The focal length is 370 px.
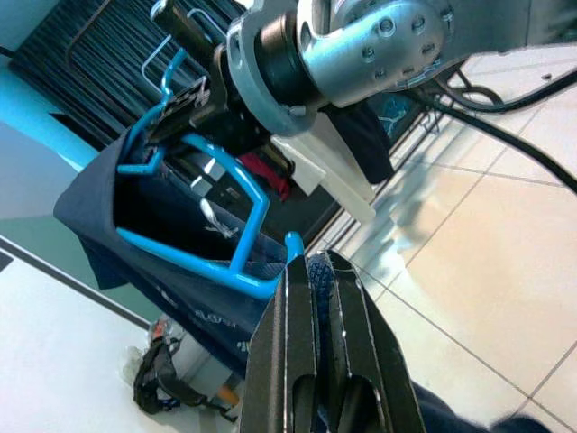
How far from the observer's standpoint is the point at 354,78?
0.602 feet

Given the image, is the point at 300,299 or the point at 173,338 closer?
the point at 300,299

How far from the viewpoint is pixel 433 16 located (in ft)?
0.531

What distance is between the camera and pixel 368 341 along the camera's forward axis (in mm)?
72

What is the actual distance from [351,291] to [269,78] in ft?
0.485

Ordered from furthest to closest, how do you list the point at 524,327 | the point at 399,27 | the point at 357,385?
the point at 524,327
the point at 399,27
the point at 357,385

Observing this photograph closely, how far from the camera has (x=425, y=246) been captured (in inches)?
51.10

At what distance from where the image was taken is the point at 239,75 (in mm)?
199

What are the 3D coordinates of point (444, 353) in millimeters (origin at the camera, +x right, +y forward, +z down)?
(424, 1004, 381)

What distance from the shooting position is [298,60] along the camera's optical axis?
0.188 meters

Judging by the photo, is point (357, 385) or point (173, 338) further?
point (173, 338)

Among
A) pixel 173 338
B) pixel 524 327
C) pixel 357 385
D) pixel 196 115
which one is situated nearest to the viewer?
pixel 357 385

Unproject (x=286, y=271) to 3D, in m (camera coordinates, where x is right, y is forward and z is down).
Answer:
(-0.001, 0.090, 0.014)

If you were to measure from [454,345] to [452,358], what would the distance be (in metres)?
0.038

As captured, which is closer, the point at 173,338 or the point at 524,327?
the point at 524,327

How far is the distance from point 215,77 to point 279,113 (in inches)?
1.82

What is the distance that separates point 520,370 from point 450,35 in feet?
3.143

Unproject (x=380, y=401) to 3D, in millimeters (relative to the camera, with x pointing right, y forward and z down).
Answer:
(15, 63, 32)

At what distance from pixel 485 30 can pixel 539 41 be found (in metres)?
0.028

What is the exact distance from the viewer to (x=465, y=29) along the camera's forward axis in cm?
16.9

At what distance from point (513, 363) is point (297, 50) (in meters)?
0.986

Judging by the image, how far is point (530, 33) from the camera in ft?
0.556

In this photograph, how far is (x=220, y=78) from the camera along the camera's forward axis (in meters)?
0.214
